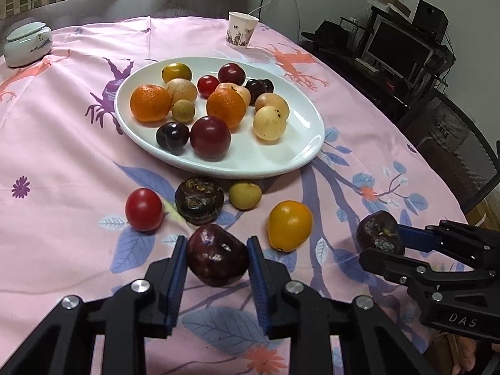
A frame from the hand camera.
> Suppose someone stood far beyond both objects, looking straight back toward the camera. Which would be nearer to them, the dark chestnut-like fruit at pixel x=217, y=257 or the paper cup?
the paper cup
> Sweeping a ruler's edge top-to-bottom across the picture, which object does it meet first, the orange-yellow tomato at pixel x=290, y=219 or the paper cup?
the paper cup
> In pixel coordinates with the origin at the top-left and y increasing downward, which has the smaller y value: the paper cup or the orange-yellow tomato at pixel x=290, y=219?
the paper cup
> Would a depth camera at this viewpoint give the paper cup a lesser depth reading than the orange-yellow tomato at pixel x=290, y=219?
no
> Claim one: the dark chestnut-like fruit at pixel x=217, y=257 is bigger than the paper cup. Claim two: the paper cup is bigger than the dark chestnut-like fruit at pixel x=217, y=257. Which claim is false, claim one or claim two?
claim one
